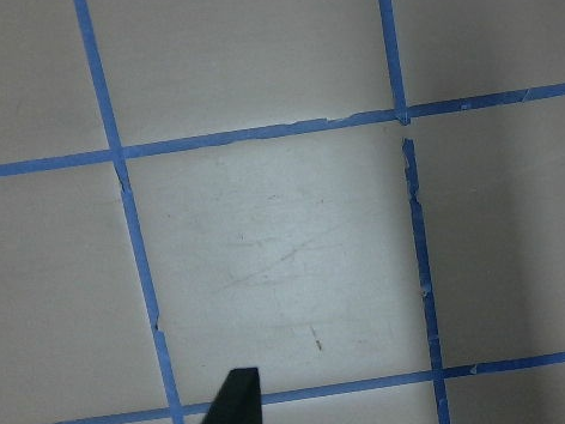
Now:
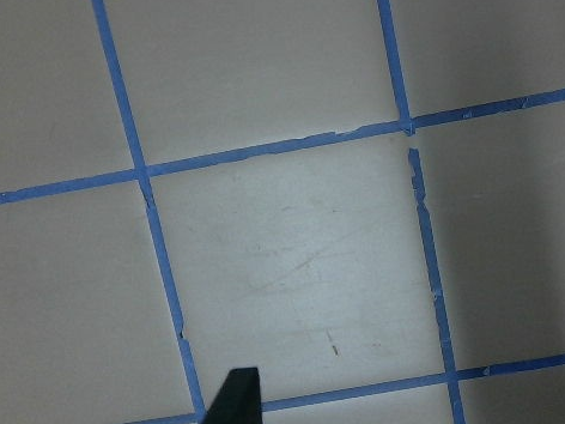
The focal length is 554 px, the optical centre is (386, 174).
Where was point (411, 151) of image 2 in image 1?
[406, 141]
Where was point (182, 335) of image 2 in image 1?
[157, 327]
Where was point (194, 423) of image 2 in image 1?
[168, 418]
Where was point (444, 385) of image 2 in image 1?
[430, 382]
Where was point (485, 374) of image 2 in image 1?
[472, 372]
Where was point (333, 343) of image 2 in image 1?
[317, 338]
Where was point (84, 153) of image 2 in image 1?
[55, 132]
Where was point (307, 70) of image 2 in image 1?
[298, 51]
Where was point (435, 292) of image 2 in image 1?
[424, 288]
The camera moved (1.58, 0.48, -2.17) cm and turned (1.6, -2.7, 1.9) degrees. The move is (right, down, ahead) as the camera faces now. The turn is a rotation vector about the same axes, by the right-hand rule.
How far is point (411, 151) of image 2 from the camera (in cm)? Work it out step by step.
Match in image 1: (406, 141)
Lens distortion: small
Corrected for the turn = (406, 141) rotated by (-1.6, 2.7, -1.9) degrees = (431, 155)
Parallax in x = 431 − 411 = 20 px
Pixels from centre = 431 − 386 = 45 px
Depth = (focal length × move right − pixels from centre × move ahead) / parallax = (554 × 1.58 − 45 × (-2.17)) / 20 = (875.32 − (-97.65)) / 20 = 972.97 / 20 = 48.6 cm
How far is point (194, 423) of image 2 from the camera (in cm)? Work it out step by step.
Match in image 1: (168, 418)
Lens distortion: small
Corrected for the turn = (168, 418) rotated by (-1.6, 2.7, -1.9) degrees = (203, 439)
Parallax in y = 439 − 423 = 16 px
Pixels from centre = 439 − 174 = 265 px
Depth = (focal length × move down − pixels from centre × move ahead) / parallax = (554 × 0.48 − 265 × (-2.17)) / 16 = (265.92 − (-575.05)) / 16 = 840.97 / 16 = 52.6 cm
